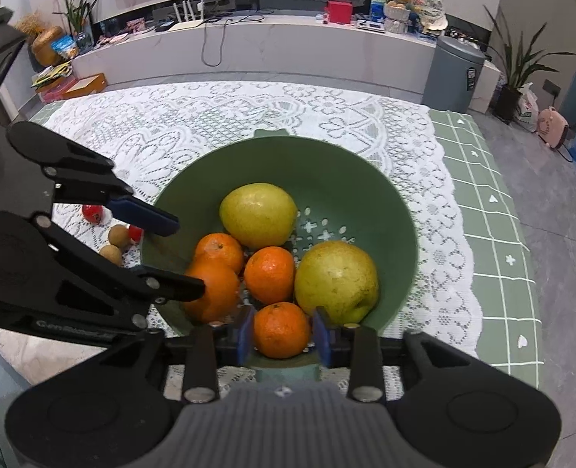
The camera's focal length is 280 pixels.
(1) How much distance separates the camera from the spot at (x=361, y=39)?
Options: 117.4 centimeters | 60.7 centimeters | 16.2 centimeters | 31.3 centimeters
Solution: 117.4 centimeters
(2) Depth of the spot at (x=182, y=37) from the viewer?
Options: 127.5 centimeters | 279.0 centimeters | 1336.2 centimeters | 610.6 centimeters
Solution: 127.5 centimeters
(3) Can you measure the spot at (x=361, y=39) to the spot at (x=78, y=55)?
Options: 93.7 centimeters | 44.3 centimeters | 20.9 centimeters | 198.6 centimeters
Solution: 198.6 centimeters
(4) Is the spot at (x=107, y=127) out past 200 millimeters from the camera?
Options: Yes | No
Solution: Yes
